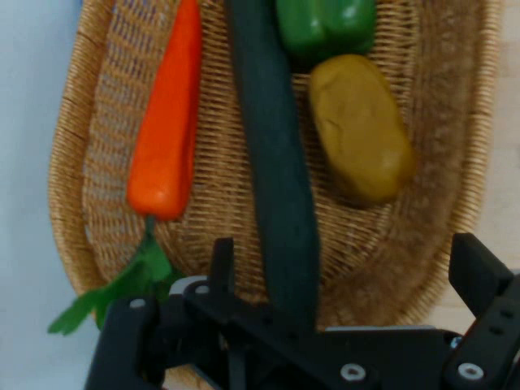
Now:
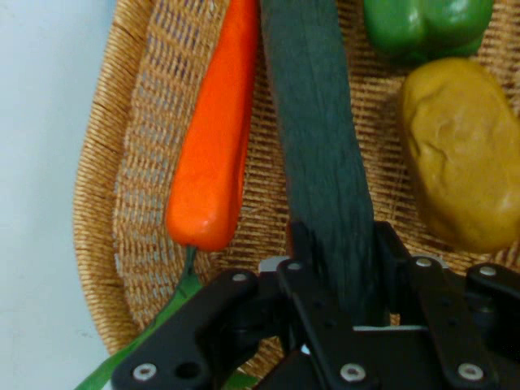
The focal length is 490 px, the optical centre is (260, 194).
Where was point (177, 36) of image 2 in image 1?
[133, 42]
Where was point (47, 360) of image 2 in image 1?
[29, 327]
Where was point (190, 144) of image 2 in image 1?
[146, 130]
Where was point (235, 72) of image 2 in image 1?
[182, 71]
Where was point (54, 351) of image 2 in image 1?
[35, 319]
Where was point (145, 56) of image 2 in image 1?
[106, 59]
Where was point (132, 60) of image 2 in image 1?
[95, 62]
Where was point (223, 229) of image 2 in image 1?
[175, 200]
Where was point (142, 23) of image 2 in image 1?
[102, 31]
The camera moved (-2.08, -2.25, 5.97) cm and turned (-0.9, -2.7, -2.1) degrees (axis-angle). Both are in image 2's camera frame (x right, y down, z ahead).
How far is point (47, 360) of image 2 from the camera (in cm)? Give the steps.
In image 1: (29, 327)
Lens distortion: small
With the camera's turn undone = (29, 327) rotated by (0.9, 2.7, 2.1) degrees = (53, 308)
Parallax in y = 308 - 360 = -52 px
Pixels from centre = 308 - 194 = 114 px
Depth = (focal length * move down - pixels from centre * move ahead) / parallax = (490 * (-2.25) - 114 * 5.97) / (-52) = (-1102.5 - 680.58) / (-52) = -1783.08 / (-52) = 34.3 cm
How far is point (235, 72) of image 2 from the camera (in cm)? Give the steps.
In image 1: (182, 71)
Lens distortion: small
With the camera's turn undone = (182, 71) rotated by (0.9, 2.7, 2.1) degrees = (210, 61)
Parallax in x = 210 - 235 = -25 px
Pixels from centre = 210 - 260 = -50 px
Depth = (focal length * move right - pixels from centre * move ahead) / parallax = (490 * (-2.08) - (-50) * 5.97) / (-25) = (-1019.2 - (-298.5)) / (-25) = -720.7 / (-25) = 28.8 cm
